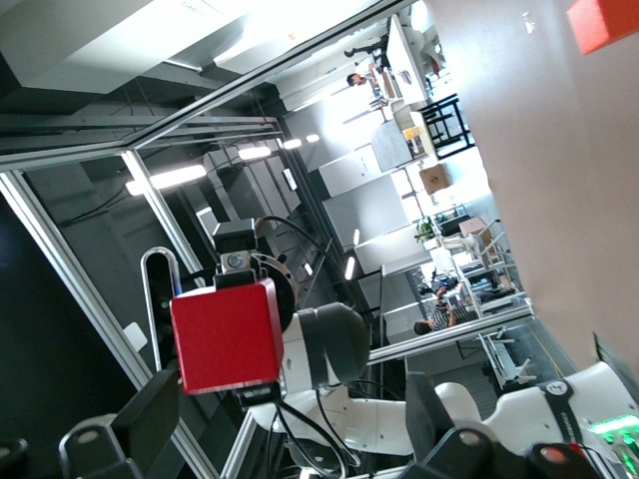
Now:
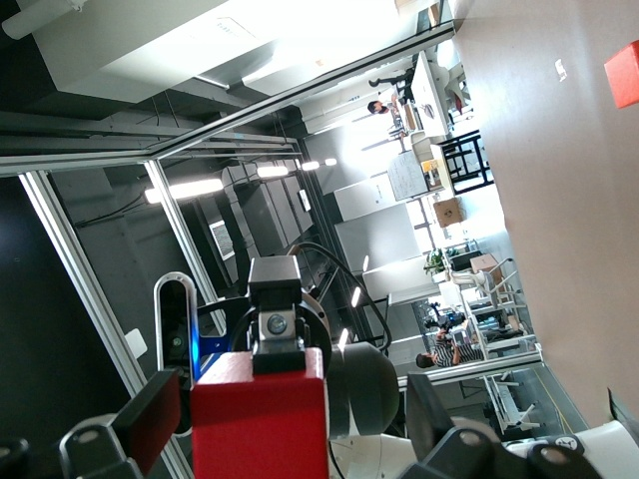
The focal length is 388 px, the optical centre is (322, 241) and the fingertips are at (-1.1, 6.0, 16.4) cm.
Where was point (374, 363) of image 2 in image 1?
[345, 319]
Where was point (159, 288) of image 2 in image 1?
[145, 266]
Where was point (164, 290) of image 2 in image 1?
[149, 267]
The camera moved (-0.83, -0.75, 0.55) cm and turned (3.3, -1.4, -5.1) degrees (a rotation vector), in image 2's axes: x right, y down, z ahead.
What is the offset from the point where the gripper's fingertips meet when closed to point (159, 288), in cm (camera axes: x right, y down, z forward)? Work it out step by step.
Match in image 1: (145, 266)
Lens distortion: small, but the shift is too small to rely on once the turn is undone
Depth by eye ≈ 27.1 cm
Right of the camera ≈ -11.5 cm
Down from the camera ≈ 3.4 cm
From the fingertips = (right, down, depth) - fingertips = (-11.5, 3.4, 27.1) - (-1.1, 6.0, 16.4) = (-10.4, -2.6, 10.7) cm
Between the fingers? no
